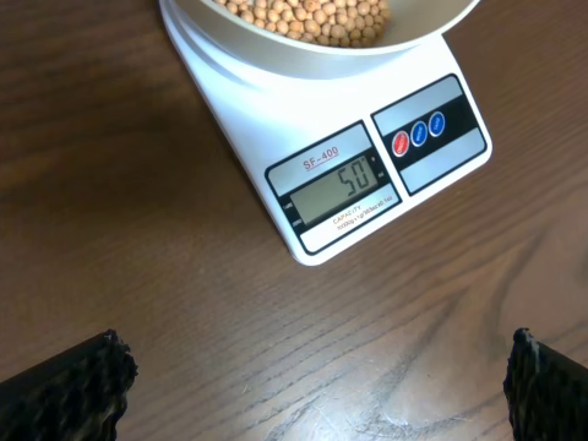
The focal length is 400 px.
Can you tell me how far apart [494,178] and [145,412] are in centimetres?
25.9

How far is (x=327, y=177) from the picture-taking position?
0.226 metres

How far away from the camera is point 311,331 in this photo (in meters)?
0.233

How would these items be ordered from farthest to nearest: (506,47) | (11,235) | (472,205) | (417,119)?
(506,47) → (472,205) → (417,119) → (11,235)

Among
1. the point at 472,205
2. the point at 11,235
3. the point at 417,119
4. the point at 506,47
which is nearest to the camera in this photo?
the point at 11,235

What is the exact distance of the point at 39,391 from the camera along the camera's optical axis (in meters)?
0.071

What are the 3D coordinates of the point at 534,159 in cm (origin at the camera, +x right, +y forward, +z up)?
(17.4, 27.4, 4.4)

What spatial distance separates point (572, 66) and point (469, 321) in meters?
0.215

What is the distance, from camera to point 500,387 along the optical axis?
0.250m

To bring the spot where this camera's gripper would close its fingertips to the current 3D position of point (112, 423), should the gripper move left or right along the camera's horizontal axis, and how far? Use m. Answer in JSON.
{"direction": "left", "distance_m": 0.048}

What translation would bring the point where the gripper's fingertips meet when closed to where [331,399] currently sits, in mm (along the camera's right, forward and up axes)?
(16, 135, -71)

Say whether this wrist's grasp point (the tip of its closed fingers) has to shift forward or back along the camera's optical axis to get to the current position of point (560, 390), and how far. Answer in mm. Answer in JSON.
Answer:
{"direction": "back", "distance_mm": 20}

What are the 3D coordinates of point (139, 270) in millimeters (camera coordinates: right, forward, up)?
(-83, 221, -27)

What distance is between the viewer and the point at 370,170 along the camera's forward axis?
0.232 m

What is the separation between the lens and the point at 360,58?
5.98 inches

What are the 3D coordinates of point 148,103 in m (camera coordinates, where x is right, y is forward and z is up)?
(-0.082, 0.232, 0.067)

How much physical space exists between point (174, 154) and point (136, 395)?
131 millimetres

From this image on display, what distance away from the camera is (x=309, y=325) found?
233 millimetres

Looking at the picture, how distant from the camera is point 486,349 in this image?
0.251m

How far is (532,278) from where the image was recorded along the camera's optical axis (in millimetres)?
263

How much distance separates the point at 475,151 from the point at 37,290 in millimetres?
264

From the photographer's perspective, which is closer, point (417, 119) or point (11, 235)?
point (11, 235)

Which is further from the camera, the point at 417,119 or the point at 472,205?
the point at 472,205

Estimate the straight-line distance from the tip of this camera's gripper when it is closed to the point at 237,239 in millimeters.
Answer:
144

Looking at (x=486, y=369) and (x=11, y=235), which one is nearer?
(x=11, y=235)

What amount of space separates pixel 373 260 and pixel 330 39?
5.08 inches

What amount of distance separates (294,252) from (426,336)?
0.103 m
